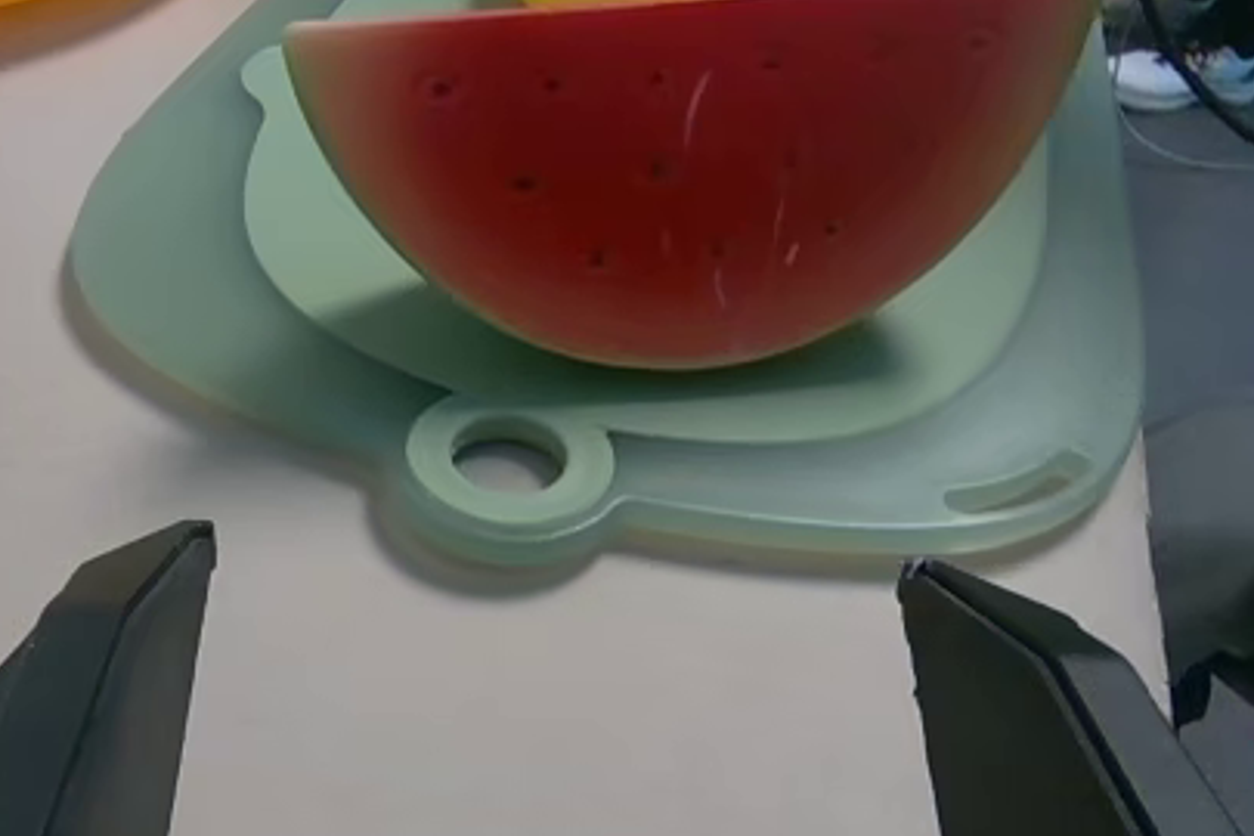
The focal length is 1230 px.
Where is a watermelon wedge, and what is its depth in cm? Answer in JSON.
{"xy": [685, 178], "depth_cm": 19.5}
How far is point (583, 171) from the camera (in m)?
0.193
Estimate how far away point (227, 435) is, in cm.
21.5
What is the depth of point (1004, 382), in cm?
22.0
